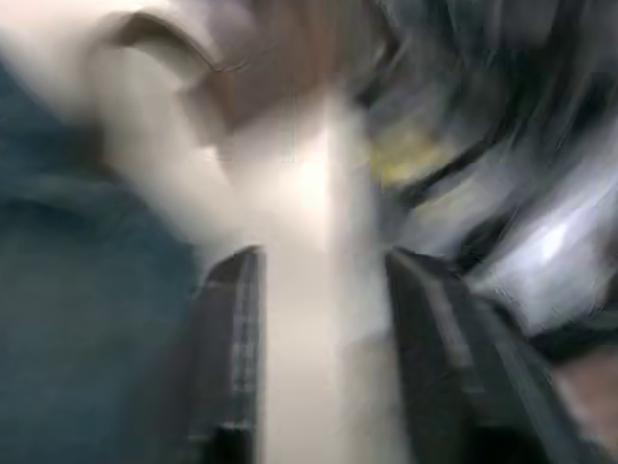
**Question:** Can you tell how far the spot at pixel (53, 260) is from the camera?
**Answer:** Approximately 22.7 cm.

**Question:** need distance the spot at pixel (250, 369) to the spot at pixel (459, 351)
**Answer:** Approximately 2.6 cm.

**Question:** Which of the spot at pixel (413, 278) and the spot at pixel (68, 275) is at the front, depth-wise?
**Answer:** The spot at pixel (413, 278).

